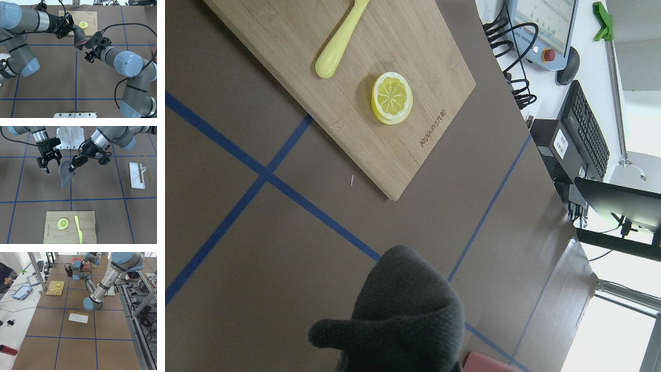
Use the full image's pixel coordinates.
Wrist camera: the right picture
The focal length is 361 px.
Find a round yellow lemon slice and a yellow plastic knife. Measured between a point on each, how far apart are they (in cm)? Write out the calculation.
Round yellow lemon slice: pixel (391, 97), depth: about 44.4 cm
Yellow plastic knife: pixel (340, 43), depth: about 39.5 cm
Offset in the image plane: about 7.1 cm
Depth offset = 44.4 - 39.5 = 4.9 cm
Total distance = sqrt(offset in the image plane^2 + depth offset^2) = sqrt(7.1^2 + 4.9^2) = 8.6 cm
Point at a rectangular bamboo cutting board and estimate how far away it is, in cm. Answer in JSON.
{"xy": [433, 70], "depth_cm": 51.0}
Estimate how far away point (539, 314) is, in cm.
96.6
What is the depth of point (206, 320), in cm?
37.0
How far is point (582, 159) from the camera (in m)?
1.138
